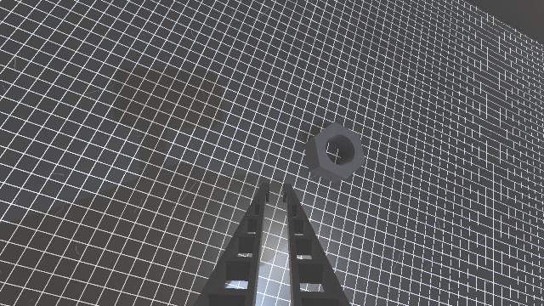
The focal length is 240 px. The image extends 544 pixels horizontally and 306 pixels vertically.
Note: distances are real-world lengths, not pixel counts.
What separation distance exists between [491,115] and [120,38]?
0.366 m

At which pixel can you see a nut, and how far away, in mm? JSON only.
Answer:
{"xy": [345, 148], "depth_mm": 193}

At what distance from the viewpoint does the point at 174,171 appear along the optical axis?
0.540 feet

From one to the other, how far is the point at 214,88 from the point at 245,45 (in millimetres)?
50

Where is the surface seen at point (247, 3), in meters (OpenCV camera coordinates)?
(-0.022, -0.134, 0.216)

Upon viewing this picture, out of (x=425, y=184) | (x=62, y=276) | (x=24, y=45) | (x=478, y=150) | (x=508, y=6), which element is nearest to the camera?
(x=62, y=276)

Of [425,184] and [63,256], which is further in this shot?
[425,184]

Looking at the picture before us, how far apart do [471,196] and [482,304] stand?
9.0 centimetres

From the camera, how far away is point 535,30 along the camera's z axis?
1805 mm

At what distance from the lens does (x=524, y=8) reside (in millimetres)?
1844

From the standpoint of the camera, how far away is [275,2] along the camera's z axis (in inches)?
8.82

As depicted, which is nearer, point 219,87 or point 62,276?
point 62,276

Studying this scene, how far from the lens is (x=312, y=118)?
203mm

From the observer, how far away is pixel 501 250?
8.68 inches

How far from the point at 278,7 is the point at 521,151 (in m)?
0.300

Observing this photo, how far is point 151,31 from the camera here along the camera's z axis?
185 millimetres

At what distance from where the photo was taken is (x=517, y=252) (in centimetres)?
22.5

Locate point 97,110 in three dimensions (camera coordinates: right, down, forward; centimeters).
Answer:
(-11.8, -2.8, 16.1)
